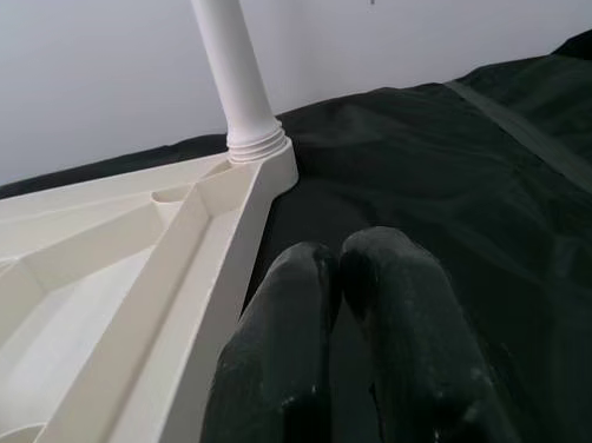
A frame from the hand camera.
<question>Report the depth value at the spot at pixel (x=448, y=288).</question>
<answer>71 mm.</answer>
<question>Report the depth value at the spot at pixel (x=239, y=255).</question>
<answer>277 mm.</answer>
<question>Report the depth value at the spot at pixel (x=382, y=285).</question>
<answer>75 mm.</answer>
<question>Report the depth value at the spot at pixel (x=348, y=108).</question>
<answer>516 mm.</answer>
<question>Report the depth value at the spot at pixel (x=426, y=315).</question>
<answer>65 mm.</answer>
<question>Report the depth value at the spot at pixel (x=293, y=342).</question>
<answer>63 mm.</answer>
